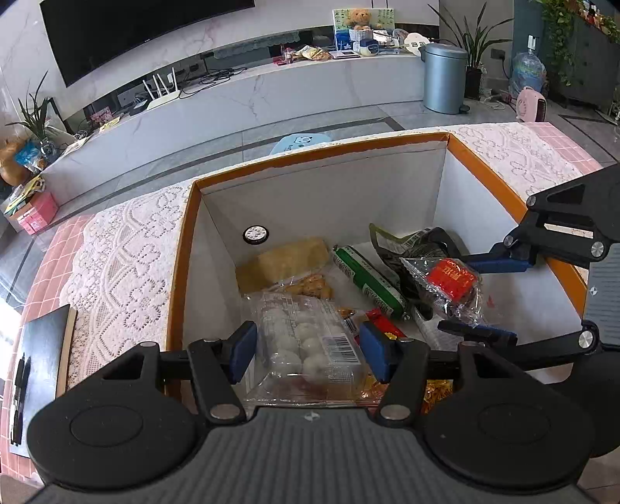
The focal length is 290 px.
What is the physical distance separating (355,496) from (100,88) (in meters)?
2.00

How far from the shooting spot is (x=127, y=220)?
1.238 ft

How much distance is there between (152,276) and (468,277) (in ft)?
1.02

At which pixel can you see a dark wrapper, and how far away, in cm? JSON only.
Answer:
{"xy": [418, 242], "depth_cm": 23.5}

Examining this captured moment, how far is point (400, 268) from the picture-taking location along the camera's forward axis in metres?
0.22

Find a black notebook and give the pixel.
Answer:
[39, 349]

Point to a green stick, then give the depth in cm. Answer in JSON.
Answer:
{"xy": [365, 280], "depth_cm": 23.0}

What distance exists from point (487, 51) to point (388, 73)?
40.68 inches

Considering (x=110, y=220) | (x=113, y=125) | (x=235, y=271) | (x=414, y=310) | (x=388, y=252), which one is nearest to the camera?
(x=414, y=310)

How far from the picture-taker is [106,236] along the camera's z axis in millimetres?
363

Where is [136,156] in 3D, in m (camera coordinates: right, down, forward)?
(-0.981, -0.586, 1.347)

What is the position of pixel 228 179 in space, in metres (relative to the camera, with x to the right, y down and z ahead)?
(-0.060, -0.059, 0.200)

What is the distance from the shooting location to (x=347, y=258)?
0.25m

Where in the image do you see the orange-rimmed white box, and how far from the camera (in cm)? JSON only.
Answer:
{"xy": [310, 154], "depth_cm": 20.0}

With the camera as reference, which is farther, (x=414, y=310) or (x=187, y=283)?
(x=414, y=310)

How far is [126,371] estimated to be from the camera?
7.4cm

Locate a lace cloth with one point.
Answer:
(123, 263)

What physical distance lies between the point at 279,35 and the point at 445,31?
3.546 feet

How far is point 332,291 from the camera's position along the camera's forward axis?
0.24m

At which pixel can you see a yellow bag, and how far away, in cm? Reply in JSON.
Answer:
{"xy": [283, 263], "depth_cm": 25.1}

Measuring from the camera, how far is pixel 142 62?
3.761ft

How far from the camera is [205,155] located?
1.32m

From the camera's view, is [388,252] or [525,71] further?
[525,71]
